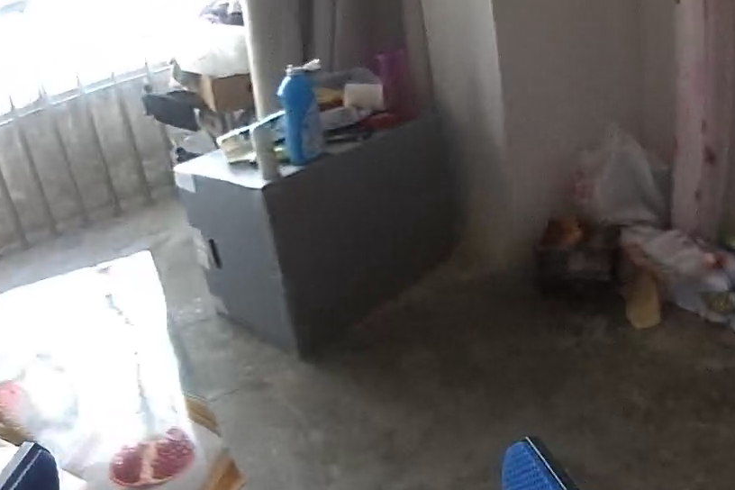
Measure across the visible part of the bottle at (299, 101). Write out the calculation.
True span ≈ 19.2 cm
Edge pixels: (298, 65), (302, 164)
Span in the image = √((302 - 298)² + (164 - 65)²) = 99 px
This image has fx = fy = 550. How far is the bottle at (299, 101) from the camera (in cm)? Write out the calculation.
Depth = focal length × true span / span in the image = 550 × 19.2 / 99 = 106.7 cm
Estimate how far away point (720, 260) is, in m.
0.94
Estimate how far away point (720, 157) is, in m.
0.99
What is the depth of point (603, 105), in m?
1.21
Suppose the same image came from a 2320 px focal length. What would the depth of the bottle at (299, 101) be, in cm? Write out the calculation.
Depth = focal length × true span / span in the image = 2320 × 19.2 / 99 = 449.9 cm
